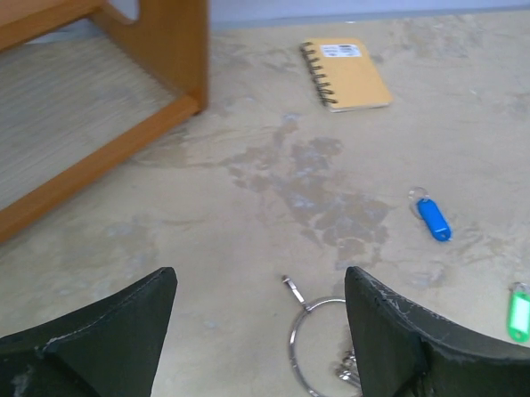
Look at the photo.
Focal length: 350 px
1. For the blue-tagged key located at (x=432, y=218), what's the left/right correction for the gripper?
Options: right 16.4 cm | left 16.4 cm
right 16.4 cm
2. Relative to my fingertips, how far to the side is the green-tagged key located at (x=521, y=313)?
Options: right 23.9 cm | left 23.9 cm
right 23.9 cm
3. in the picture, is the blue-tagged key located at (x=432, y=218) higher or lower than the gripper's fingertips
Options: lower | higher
higher
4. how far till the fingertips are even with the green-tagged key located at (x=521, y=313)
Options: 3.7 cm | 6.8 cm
6.8 cm
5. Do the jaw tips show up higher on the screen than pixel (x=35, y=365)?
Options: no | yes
yes
